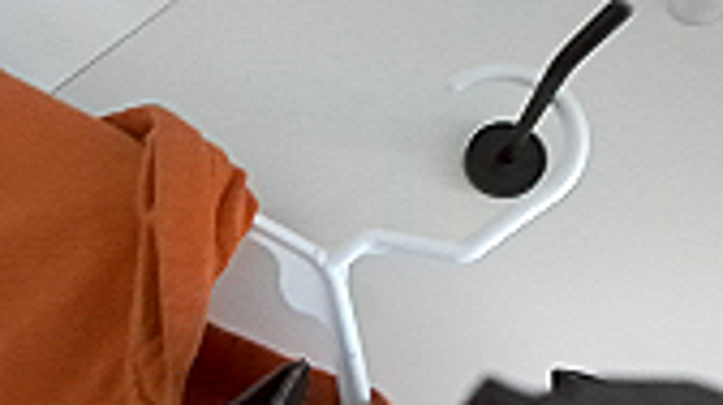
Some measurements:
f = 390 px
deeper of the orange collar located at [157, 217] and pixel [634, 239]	pixel [634, 239]
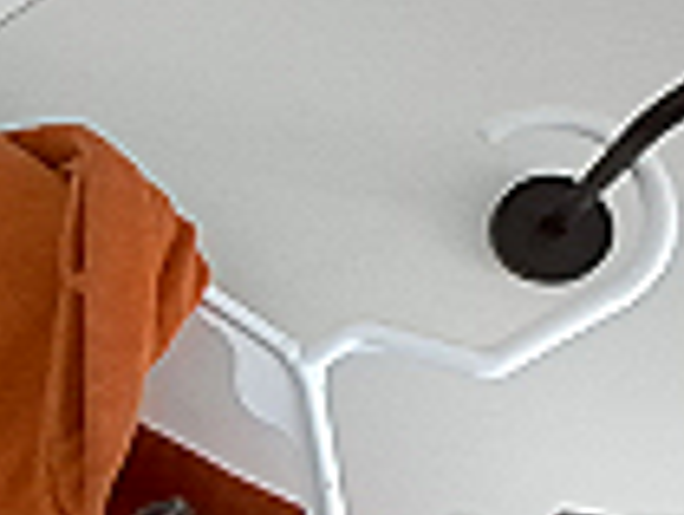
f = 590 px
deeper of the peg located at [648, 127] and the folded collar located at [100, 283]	the peg
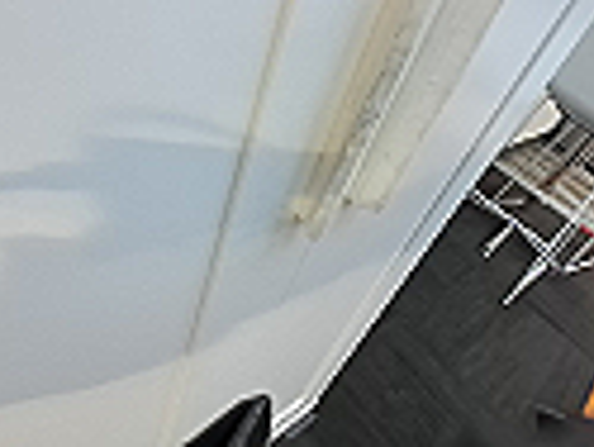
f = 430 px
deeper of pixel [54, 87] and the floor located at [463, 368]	the floor located at [463, 368]
